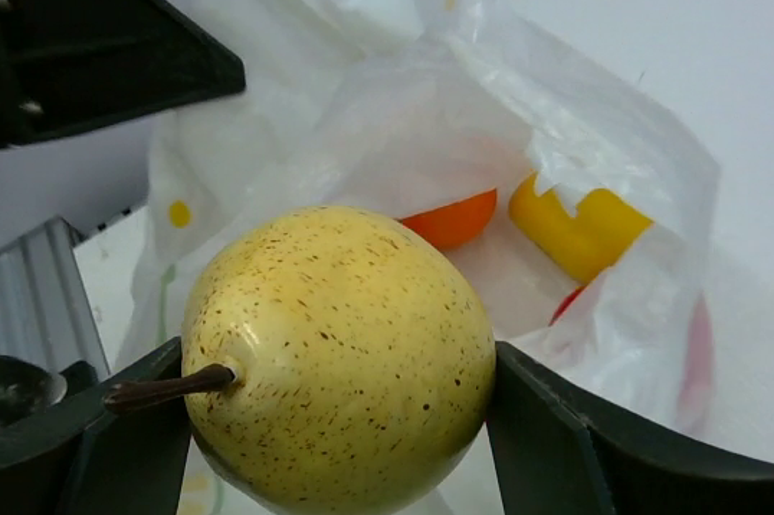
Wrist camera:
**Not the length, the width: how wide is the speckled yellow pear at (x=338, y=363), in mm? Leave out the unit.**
66

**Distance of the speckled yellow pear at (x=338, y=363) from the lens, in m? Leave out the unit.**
0.101

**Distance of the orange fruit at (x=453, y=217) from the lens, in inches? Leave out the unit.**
15.0

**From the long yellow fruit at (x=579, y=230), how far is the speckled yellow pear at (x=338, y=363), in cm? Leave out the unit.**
28.7

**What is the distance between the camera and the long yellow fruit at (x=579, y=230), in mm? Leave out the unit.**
345

